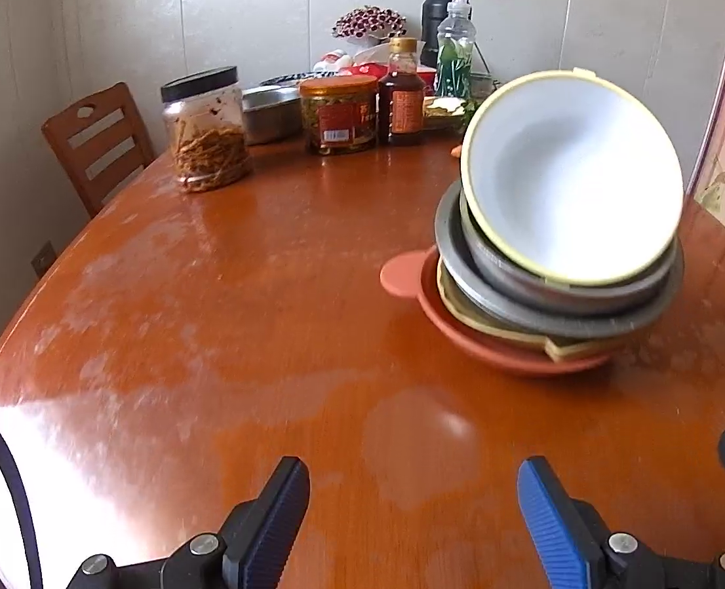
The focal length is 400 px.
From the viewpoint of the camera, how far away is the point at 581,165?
0.651ft

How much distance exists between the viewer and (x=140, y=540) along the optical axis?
142 mm

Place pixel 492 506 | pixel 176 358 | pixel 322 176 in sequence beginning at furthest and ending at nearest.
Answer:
pixel 322 176, pixel 176 358, pixel 492 506

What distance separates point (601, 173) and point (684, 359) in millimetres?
141

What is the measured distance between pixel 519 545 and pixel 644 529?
65 millimetres

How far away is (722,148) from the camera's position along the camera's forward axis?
1.14 metres

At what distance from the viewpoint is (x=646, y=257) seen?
0.15 m

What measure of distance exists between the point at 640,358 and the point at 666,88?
1510 millimetres

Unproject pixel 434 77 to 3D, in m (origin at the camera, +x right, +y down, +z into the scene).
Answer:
(0.120, -0.418, 0.680)

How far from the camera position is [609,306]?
16.1 cm

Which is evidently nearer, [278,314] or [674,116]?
[278,314]

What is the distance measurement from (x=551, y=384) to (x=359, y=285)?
0.14 m

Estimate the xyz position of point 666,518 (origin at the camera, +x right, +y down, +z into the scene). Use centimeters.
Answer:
(14.3, 10.3, 12.8)

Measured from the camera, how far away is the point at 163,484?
166 mm

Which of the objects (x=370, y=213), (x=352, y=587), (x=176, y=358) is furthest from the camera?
(x=370, y=213)

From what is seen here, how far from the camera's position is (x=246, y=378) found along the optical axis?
218mm

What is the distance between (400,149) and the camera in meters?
0.51

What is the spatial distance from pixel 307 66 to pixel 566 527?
1300 millimetres

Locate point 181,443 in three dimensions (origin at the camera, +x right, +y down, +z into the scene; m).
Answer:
(-0.097, 0.073, 0.185)

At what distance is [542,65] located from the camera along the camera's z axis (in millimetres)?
1072

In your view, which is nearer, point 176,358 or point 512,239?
point 512,239

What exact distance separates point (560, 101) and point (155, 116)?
4.467ft

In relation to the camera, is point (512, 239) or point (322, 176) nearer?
point (512, 239)
